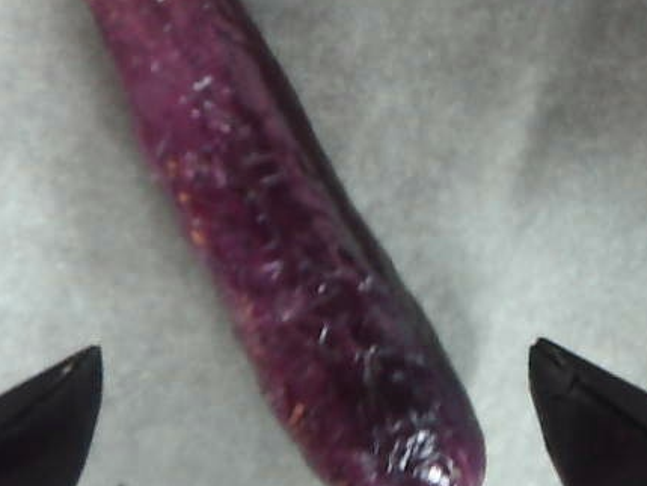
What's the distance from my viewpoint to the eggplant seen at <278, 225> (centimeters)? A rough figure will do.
14 centimeters or so.
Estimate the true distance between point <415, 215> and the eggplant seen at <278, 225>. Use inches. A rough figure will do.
Roughly 2 inches in a straight line.
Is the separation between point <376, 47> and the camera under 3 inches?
No
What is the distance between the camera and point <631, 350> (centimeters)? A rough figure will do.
Its depth is about 19 centimeters.
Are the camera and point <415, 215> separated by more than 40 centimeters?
No
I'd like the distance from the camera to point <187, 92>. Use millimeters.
It's 139 millimeters away.
